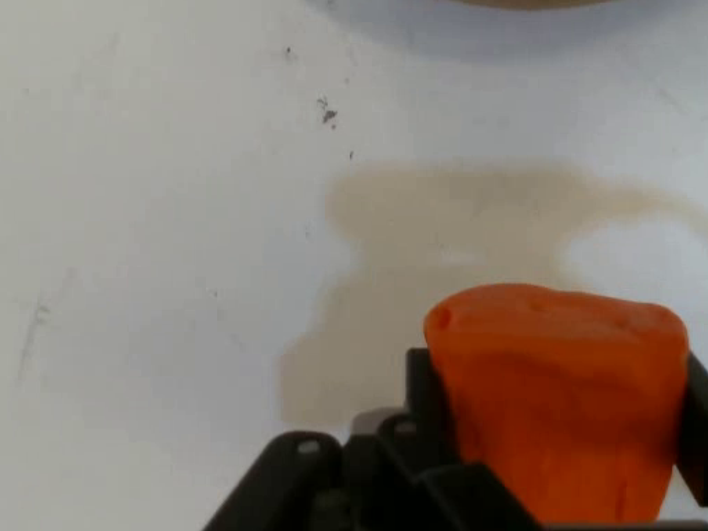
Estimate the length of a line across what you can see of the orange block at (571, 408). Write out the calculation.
True size ~ 4.4 cm
Opposite edges: (447, 391), (677, 423)
Size in the image = sqrt((677 - 447)**2 + (423 - 391)**2) = 232 px
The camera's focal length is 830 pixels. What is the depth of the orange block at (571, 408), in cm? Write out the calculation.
Distance = focal length * true size / size in the image = 830 * 4.4 / 232 = 15.7 cm
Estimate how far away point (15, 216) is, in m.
0.371
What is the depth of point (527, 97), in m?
0.318
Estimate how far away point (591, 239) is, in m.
0.313
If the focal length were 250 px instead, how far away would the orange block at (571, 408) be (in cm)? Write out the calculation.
Distance = focal length * true size / size in the image = 250 * 4.4 / 232 = 4.7 cm
